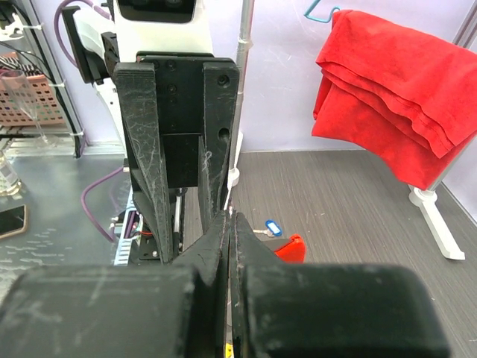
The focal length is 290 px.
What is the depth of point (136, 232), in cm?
65.1
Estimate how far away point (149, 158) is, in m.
0.17
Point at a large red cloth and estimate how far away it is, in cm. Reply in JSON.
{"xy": [398, 89], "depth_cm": 52.4}
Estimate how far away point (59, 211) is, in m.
0.69
